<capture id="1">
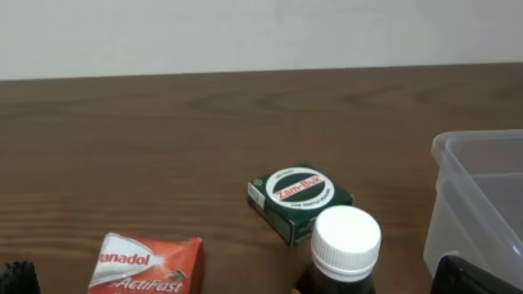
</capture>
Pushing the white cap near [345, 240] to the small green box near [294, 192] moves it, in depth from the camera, farther
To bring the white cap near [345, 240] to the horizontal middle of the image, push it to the left.
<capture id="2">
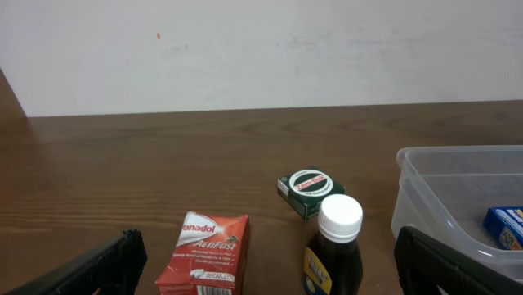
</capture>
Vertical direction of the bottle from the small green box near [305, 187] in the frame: down
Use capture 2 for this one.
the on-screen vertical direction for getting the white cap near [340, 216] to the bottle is down
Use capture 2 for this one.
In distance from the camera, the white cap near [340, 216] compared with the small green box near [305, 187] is closer.
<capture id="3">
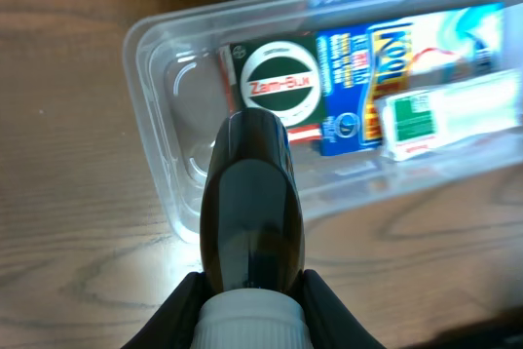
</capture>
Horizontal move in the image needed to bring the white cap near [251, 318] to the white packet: right.
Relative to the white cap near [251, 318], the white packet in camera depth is farther.
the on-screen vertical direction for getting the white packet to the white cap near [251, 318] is down
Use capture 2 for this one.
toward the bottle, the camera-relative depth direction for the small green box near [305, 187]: closer
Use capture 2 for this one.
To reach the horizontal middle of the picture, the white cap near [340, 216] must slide left.
